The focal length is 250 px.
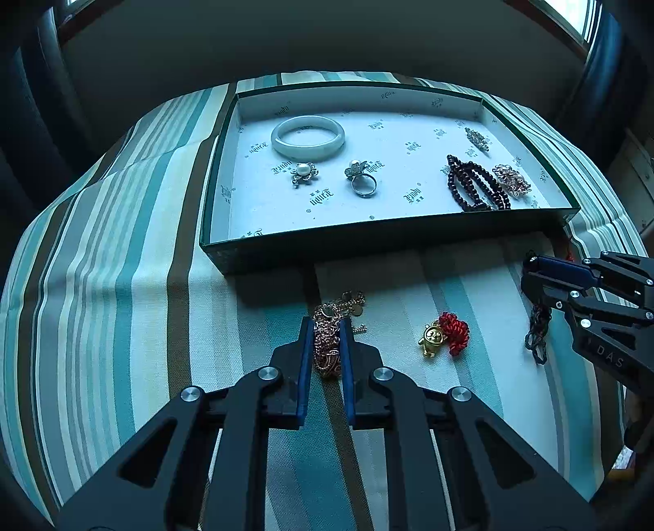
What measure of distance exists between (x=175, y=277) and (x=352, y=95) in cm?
25.9

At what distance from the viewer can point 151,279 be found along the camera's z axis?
0.469ft

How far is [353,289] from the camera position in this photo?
14.6 cm

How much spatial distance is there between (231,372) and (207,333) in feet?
0.090

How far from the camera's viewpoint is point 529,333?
0.125 m

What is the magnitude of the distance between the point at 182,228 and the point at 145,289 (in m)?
0.054

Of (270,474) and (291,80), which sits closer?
(270,474)

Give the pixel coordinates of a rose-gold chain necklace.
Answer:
(327, 347)

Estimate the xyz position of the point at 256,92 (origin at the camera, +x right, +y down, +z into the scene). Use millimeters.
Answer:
(-76, -188, 221)

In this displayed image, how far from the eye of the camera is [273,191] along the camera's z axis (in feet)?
0.597

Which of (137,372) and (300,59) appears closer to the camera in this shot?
(137,372)

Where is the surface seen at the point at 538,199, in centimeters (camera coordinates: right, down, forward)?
(23.1, -7.1, 19.5)

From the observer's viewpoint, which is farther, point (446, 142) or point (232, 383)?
point (446, 142)

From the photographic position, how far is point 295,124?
8.94 inches

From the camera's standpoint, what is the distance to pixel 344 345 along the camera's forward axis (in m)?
0.097

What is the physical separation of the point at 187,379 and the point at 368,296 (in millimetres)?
117

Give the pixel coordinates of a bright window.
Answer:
(572, 16)

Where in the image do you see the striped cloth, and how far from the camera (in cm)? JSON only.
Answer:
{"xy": [122, 306], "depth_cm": 13.4}

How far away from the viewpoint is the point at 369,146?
215 mm

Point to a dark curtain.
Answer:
(604, 56)

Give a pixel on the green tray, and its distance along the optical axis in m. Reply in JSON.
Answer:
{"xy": [388, 241], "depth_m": 0.144}

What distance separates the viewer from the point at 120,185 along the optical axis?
195 mm
